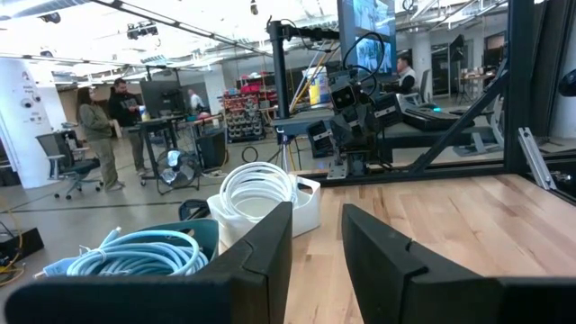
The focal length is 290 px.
I want to know how far the spot at pixel (x=206, y=183) is from the camera. Use metres. Reply in plain English.
The spot at pixel (x=206, y=183) sits about 4.14m away.
I want to know how far the white coils near (x=259, y=194) is from the camera. Use metres. Reply in plain English.
The white coils near (x=259, y=194) sits about 0.58m away.
I want to know how far the light blue coils near (x=135, y=252) is from the camera. Use metres. Reply in plain English.
The light blue coils near (x=135, y=252) sits about 0.39m away.
I want to know how far the spot at pixel (x=220, y=24) is from the camera. Use metres. Reply in plain English.
The spot at pixel (x=220, y=24) sits about 4.96m away.
I want to know how far the spot at pixel (x=353, y=264) is from the camera. Use metres. Reply in plain English.
The spot at pixel (x=353, y=264) sits about 0.09m away.
I want to know how far the spot at pixel (x=150, y=141) is from the camera. Use metres. Reply in plain English.
The spot at pixel (x=150, y=141) sits about 4.39m away.
From where the camera stands, is the spot at pixel (x=396, y=247) or the spot at pixel (x=229, y=129) closer? Reply in plain English.
The spot at pixel (x=396, y=247) is the nearer one.
Depth reading at the spot at pixel (x=214, y=32)? Use metres. Reply in plain English.
About 5.03m from the camera.
